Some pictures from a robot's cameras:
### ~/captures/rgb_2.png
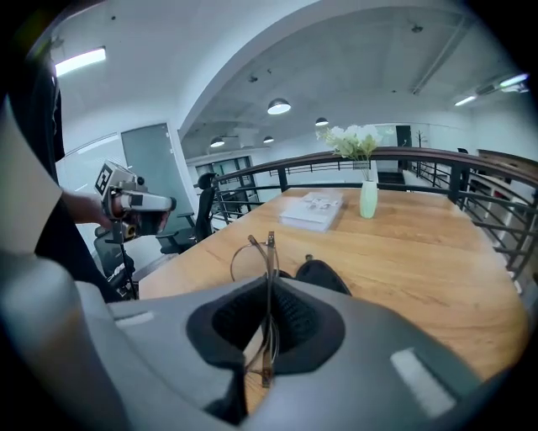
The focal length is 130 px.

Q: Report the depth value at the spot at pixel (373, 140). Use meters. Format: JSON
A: {"value_m": 0.24}
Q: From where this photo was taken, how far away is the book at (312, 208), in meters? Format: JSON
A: {"value_m": 0.45}
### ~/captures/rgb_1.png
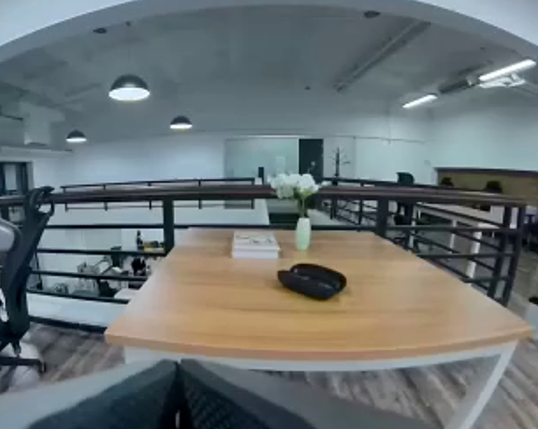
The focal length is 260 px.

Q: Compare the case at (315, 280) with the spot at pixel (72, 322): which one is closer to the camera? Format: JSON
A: {"value": "case at (315, 280)"}
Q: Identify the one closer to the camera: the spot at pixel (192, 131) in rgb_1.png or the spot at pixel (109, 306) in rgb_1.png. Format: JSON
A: {"value": "spot at pixel (109, 306) in rgb_1.png"}
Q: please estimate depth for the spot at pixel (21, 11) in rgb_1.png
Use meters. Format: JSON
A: {"value_m": 1.11}
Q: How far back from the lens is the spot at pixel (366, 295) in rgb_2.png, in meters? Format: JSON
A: {"value_m": 0.17}
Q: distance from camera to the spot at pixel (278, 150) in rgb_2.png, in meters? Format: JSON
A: {"value_m": 6.17}
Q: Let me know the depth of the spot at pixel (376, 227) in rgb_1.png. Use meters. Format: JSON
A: {"value_m": 1.67}
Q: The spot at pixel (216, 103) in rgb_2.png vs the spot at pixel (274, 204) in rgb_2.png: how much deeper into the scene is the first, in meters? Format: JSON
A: {"value_m": 2.30}
